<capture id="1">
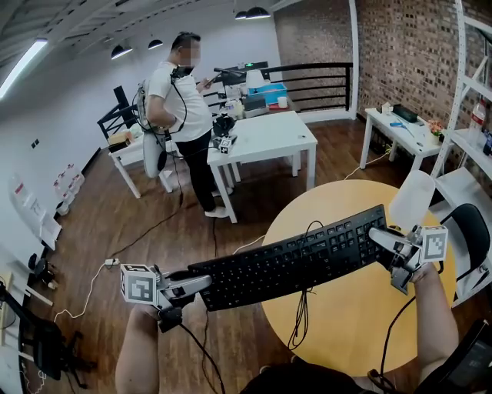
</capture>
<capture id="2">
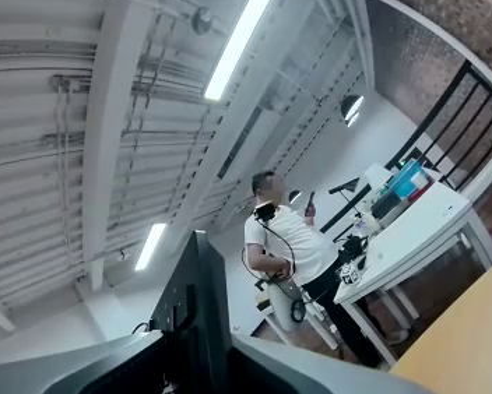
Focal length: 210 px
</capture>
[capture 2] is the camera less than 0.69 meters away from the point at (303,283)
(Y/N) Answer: N
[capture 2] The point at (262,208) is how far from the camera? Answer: About 1.35 meters
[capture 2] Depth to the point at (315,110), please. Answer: About 5.26 meters
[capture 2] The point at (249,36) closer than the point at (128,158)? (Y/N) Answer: Y
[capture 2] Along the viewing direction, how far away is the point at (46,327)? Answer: About 1.98 meters
